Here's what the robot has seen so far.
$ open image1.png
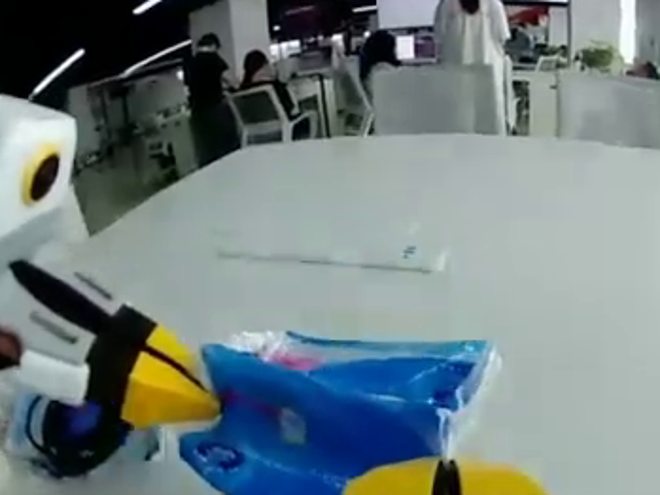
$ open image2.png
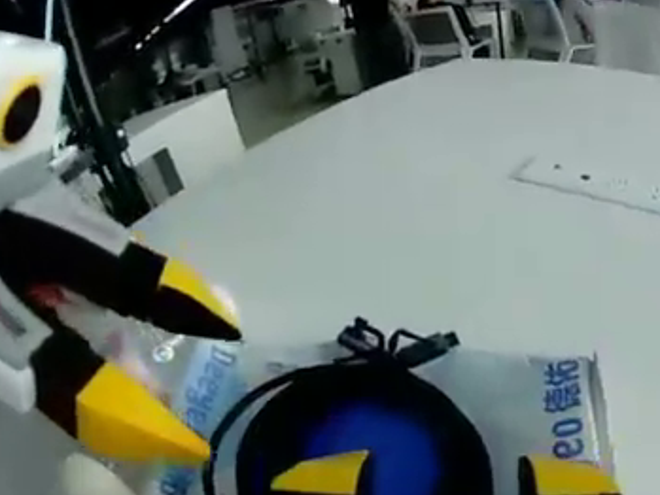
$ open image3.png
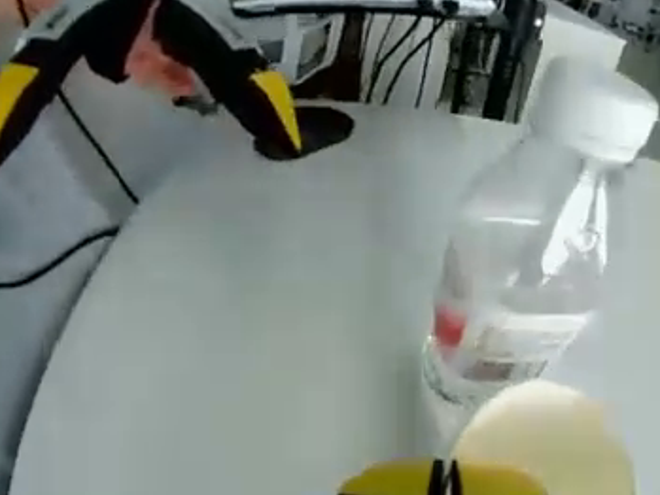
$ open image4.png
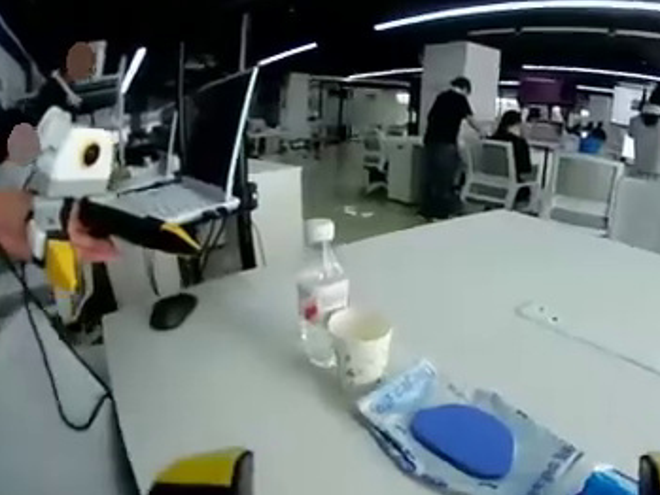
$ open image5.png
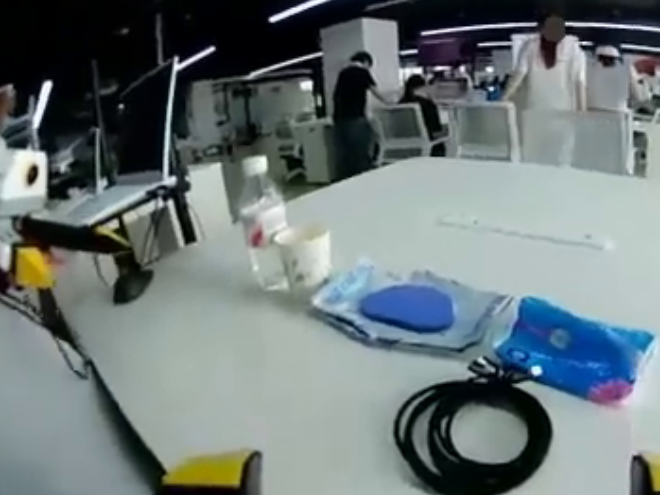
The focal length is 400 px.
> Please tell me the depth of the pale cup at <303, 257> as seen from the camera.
Approximately 46 cm.
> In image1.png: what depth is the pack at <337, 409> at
Approximately 15 cm.
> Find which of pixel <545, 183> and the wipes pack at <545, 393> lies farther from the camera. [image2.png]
Pixel <545, 183>.
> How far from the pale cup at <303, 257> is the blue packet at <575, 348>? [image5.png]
Approximately 31 cm.
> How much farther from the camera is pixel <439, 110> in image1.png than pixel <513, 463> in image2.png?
119 cm.
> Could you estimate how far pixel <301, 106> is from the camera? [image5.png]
Approximately 590 cm.
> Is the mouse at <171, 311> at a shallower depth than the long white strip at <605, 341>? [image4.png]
No.
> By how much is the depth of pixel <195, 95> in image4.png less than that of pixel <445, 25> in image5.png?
433 cm.
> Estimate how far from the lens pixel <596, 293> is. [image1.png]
Approximately 29 cm.
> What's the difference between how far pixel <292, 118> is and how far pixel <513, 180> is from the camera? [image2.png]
Approximately 365 cm.
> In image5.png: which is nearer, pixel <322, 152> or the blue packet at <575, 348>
The blue packet at <575, 348>.
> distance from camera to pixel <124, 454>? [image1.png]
Approximately 24 cm.
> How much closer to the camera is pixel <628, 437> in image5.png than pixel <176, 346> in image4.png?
34 cm.
